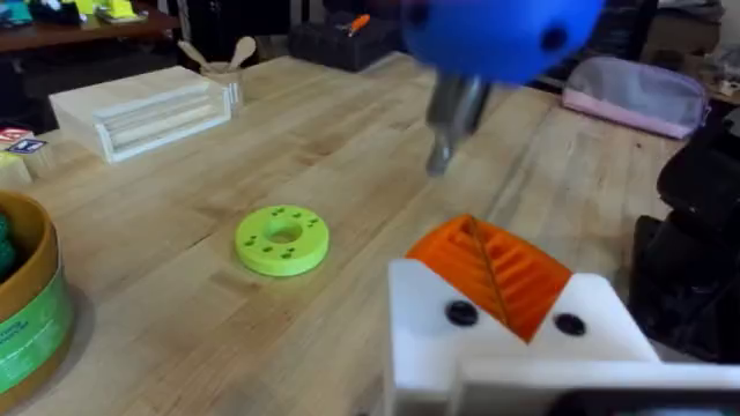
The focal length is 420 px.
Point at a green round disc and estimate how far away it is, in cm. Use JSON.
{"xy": [281, 242], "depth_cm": 41.5}
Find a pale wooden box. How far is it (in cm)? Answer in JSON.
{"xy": [134, 113], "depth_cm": 53.3}
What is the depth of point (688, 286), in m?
0.382
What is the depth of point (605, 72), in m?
0.778
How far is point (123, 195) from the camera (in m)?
0.462
